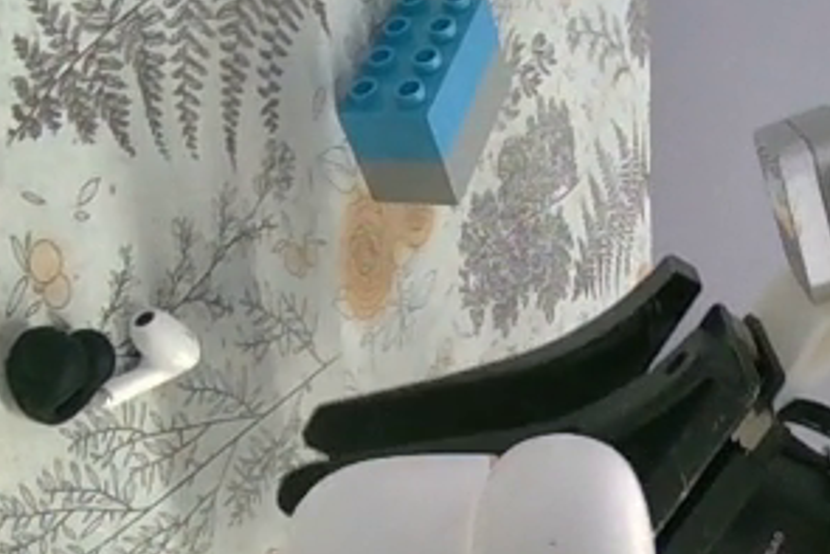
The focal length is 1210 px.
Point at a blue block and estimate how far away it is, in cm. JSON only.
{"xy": [417, 82], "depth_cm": 37.8}
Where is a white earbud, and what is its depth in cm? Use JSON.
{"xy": [161, 338], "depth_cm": 30.1}
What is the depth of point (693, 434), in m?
0.288
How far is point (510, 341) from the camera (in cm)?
55.1
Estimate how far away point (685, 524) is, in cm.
30.4
